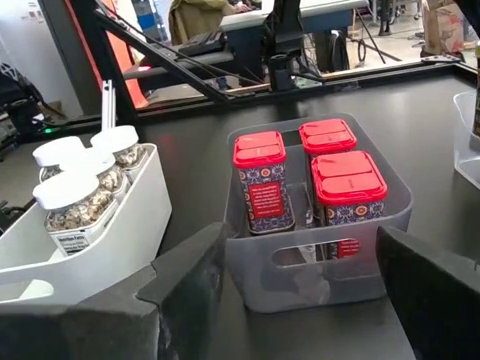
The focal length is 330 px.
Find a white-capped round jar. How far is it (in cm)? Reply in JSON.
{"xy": [93, 160], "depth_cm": 29.8}
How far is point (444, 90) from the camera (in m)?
0.643
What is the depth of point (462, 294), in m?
0.067
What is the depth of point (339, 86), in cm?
75.7
